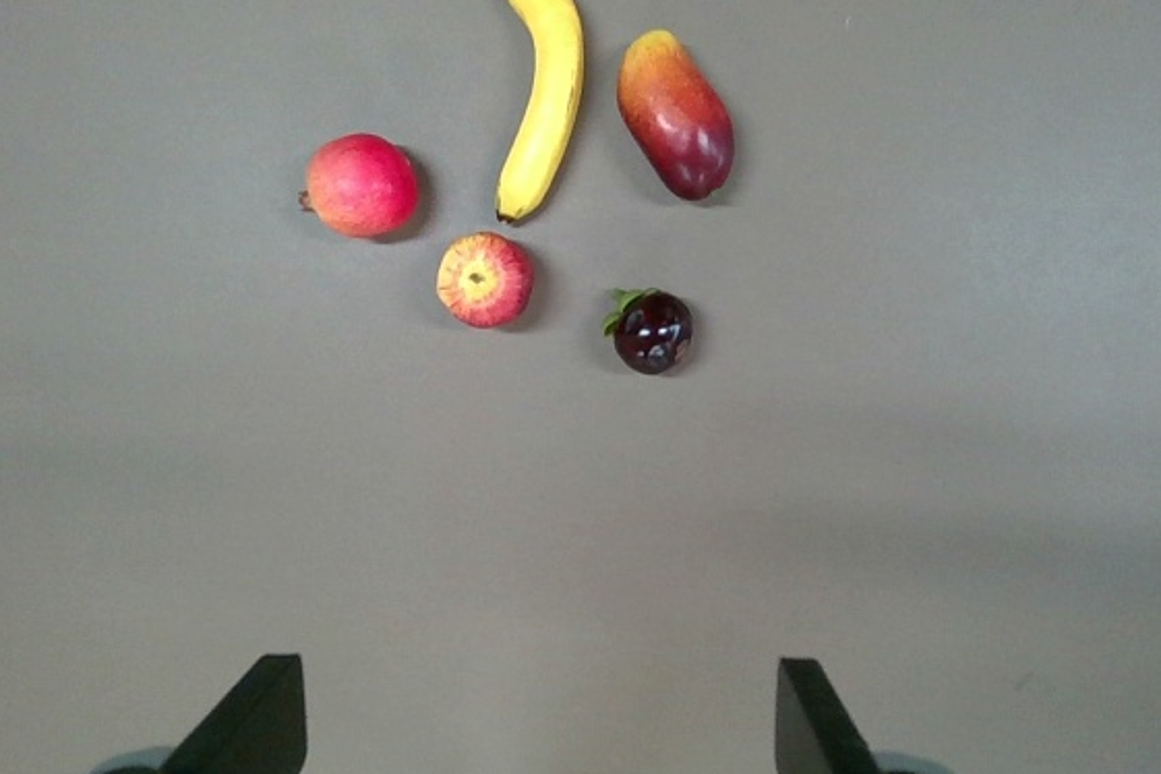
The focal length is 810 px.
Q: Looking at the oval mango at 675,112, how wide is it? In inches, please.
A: about 2.6 in
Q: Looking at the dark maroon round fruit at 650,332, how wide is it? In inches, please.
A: about 2.4 in
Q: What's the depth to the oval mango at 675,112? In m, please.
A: about 0.551 m
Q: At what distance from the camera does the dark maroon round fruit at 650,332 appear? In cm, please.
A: about 57.7 cm
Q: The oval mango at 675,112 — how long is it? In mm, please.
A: about 117 mm
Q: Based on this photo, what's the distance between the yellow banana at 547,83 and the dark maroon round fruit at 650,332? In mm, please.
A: about 192 mm
